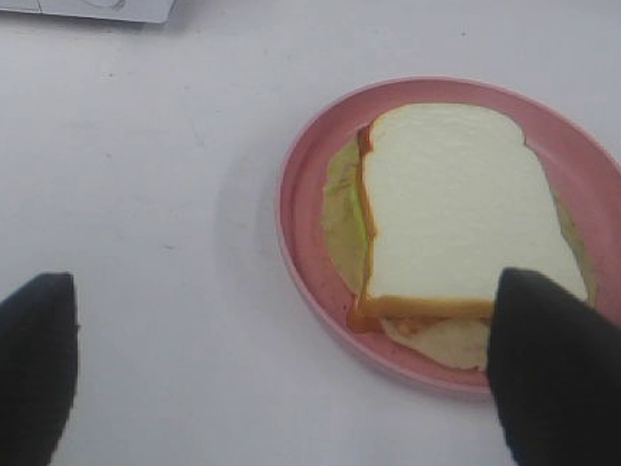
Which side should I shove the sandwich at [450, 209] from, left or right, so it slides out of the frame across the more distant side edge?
Right

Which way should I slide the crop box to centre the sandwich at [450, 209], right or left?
Right

